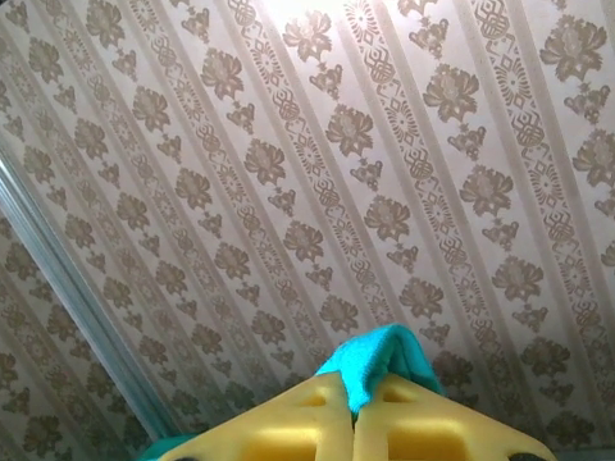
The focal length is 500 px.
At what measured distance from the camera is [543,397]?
2.398 ft

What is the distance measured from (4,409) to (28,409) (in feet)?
0.13

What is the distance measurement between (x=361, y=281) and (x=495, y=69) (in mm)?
359

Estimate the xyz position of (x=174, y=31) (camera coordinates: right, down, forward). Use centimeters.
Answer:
(-18.2, -27.4, 68.8)

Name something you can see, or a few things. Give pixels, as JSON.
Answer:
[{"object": "teal-green t-shirt", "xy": [381, 359]}]

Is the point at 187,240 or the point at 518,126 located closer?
the point at 518,126

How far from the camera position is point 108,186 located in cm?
86.4

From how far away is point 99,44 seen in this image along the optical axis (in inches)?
29.23

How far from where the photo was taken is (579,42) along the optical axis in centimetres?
51.2

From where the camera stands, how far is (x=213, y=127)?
28.93 inches

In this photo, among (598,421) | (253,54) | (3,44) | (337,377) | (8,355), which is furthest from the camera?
(8,355)

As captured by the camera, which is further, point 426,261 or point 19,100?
point 19,100

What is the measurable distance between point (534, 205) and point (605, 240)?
0.316 ft

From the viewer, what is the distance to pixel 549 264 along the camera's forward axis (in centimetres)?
63.7

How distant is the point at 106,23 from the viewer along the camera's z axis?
0.72 metres

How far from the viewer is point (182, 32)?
0.68 meters

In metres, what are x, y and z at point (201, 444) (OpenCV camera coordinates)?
(-0.014, 0.028, 0.069)

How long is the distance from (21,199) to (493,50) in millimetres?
834
